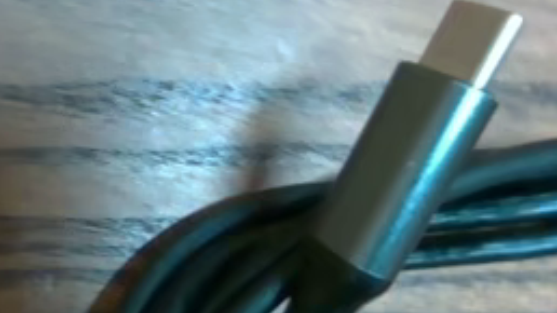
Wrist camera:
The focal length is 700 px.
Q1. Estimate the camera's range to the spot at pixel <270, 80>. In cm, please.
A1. 10.5cm.

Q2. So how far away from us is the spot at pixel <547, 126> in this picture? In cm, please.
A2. 12.0cm.

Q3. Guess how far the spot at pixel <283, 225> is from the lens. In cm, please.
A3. 9.8cm.

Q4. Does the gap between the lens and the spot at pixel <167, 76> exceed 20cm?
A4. No.

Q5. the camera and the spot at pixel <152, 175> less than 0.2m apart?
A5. Yes.

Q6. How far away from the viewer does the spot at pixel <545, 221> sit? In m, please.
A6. 0.108m.

